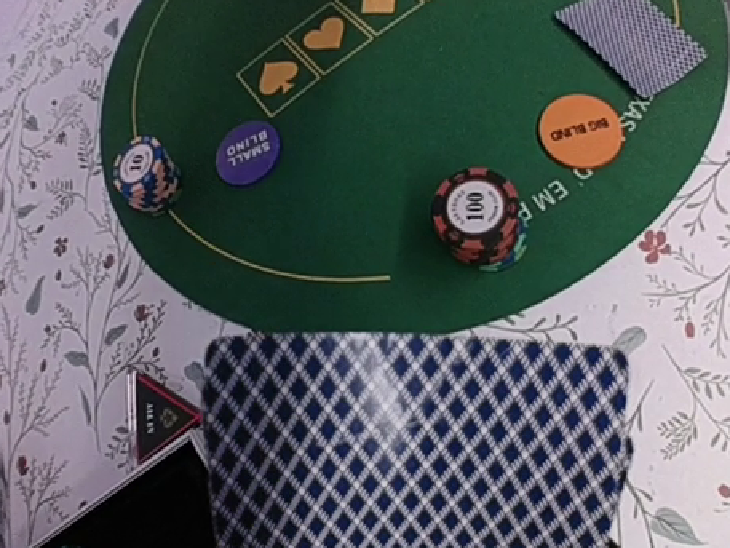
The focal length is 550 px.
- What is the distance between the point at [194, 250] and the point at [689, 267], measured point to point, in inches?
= 11.6
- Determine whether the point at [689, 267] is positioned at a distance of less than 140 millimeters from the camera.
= nope
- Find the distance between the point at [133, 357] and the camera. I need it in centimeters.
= 33.7
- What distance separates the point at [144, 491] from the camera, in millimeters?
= 280
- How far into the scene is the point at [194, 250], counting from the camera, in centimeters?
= 34.1
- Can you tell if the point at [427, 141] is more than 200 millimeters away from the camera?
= yep
